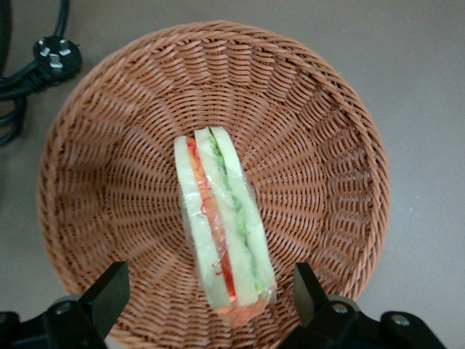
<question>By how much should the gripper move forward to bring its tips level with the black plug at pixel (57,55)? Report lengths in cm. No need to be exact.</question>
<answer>Around 11 centimetres forward.</answer>
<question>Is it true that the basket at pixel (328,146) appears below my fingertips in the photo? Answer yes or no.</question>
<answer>No.</answer>
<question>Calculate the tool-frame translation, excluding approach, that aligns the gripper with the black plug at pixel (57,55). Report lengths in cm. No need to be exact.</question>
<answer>Move the gripper 14 centimetres left and 14 centimetres up.</answer>
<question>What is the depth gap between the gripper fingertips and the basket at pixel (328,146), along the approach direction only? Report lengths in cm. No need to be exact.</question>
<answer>The basket at pixel (328,146) is 11 centimetres ahead.</answer>
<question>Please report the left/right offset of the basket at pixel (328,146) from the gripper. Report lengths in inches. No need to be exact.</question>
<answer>4 inches right, approximately.</answer>
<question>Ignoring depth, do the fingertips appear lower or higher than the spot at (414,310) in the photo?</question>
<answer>In the photo, the fingertips appear higher than the spot at (414,310).</answer>
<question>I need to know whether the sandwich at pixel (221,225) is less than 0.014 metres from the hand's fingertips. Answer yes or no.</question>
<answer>No.</answer>
